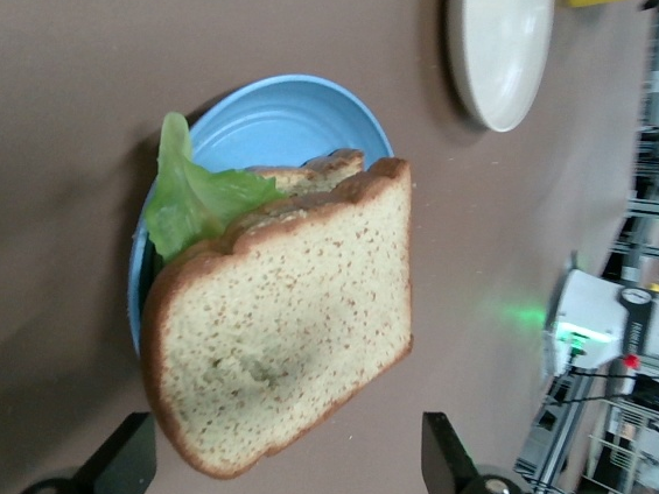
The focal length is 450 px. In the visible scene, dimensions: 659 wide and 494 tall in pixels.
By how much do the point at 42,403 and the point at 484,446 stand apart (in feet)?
2.12

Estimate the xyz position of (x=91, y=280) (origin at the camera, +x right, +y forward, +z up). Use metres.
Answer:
(-0.101, 0.187, -0.014)

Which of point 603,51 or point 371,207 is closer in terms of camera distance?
point 371,207

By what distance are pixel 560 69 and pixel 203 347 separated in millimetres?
657

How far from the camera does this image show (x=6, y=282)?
0.16 metres

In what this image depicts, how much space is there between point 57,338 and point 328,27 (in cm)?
22.0

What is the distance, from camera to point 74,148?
174 mm

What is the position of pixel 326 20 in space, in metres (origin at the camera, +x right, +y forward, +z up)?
(-0.002, 0.267, 0.134)

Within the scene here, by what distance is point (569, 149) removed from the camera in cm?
74.0

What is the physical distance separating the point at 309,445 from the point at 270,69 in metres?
0.26

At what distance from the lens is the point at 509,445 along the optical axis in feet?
2.58

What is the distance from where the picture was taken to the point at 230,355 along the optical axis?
171 millimetres

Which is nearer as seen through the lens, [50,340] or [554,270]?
[50,340]

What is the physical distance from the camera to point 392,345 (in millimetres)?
250

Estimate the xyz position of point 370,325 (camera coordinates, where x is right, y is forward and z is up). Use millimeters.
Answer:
(21, 232, -40)

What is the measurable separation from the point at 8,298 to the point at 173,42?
12.6cm

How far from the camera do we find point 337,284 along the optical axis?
0.682 ft

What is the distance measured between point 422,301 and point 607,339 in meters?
0.53

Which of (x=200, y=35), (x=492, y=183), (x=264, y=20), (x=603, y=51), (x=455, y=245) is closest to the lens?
(x=200, y=35)

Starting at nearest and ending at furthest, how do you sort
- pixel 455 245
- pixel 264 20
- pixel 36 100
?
pixel 36 100 < pixel 264 20 < pixel 455 245

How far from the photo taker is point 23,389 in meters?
0.17

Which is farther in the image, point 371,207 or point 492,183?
point 492,183

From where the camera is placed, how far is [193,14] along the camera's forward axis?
0.664ft
